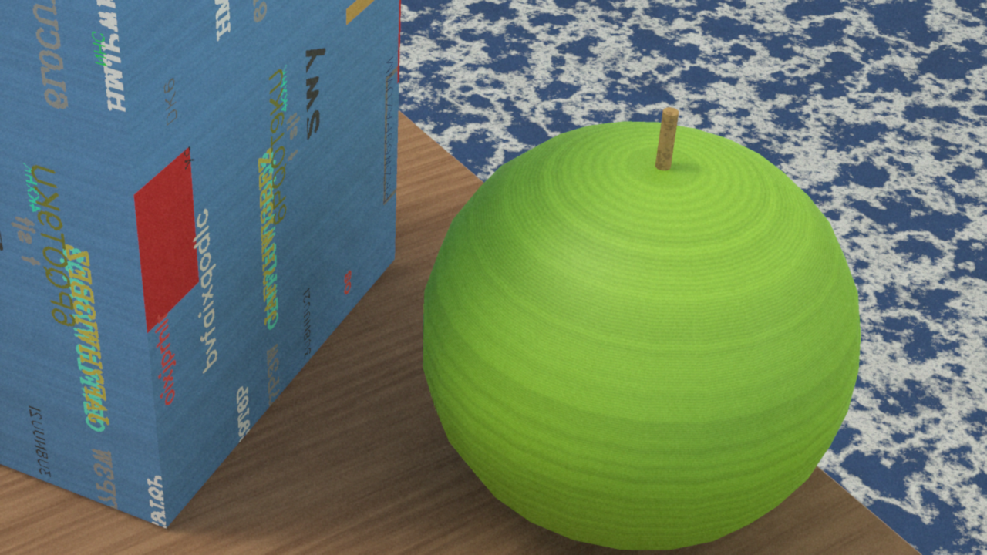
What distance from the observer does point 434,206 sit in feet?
1.175

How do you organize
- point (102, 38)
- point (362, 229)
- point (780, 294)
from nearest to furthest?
point (102, 38) < point (780, 294) < point (362, 229)

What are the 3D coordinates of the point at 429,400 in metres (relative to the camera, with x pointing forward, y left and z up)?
(0.306, 0.012, -0.024)

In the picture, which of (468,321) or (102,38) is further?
(468,321)

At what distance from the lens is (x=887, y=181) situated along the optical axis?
80.02 inches

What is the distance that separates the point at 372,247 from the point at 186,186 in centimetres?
8.4

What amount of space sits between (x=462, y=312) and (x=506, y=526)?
0.164ft

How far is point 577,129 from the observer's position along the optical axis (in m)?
0.270

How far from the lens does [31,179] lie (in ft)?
0.786

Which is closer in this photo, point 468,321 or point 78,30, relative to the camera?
point 78,30

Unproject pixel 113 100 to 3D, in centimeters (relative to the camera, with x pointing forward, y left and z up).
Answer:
(22.3, 5.4, 2.5)

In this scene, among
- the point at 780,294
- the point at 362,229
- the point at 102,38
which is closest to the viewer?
the point at 102,38

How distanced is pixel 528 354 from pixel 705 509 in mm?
38

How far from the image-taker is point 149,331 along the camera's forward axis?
9.80 inches

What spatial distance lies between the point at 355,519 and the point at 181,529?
30mm

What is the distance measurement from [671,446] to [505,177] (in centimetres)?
5.3

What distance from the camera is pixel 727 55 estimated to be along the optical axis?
2271mm

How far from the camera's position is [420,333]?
0.322 m

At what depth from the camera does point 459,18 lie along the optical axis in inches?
91.15

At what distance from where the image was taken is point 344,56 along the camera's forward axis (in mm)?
286

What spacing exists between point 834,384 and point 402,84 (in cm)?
193.5

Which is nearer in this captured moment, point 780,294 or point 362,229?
point 780,294

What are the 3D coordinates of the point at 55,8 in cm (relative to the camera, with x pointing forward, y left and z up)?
(21.8, 6.0, 3.7)
